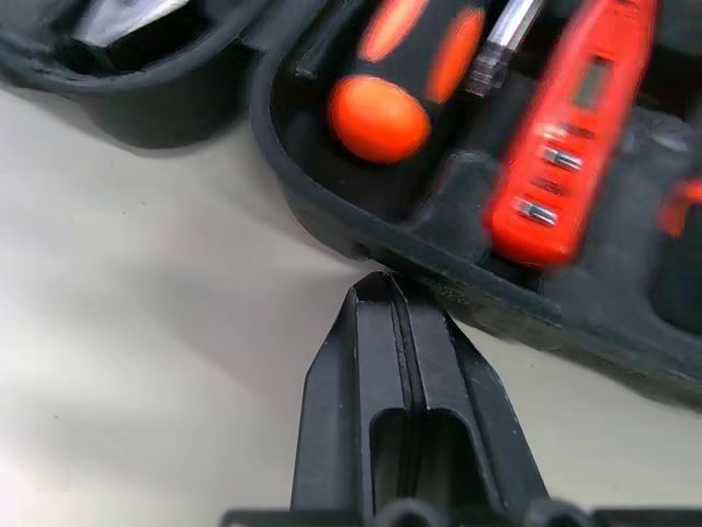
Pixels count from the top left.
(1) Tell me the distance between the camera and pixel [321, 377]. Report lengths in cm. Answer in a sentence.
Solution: I'd estimate 6.5 cm.
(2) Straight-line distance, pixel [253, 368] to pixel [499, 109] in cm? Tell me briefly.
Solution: Estimated: 8.0 cm.
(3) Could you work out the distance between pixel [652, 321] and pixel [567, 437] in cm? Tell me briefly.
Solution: Around 3.0 cm, point to point.
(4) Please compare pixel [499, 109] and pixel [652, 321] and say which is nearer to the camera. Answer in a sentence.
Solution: Pixel [652, 321] sits closer.
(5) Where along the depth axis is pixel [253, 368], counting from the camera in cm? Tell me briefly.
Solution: 9.3 cm, roughly.
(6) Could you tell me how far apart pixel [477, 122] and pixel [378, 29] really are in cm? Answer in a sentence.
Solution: My estimate is 3.1 cm.
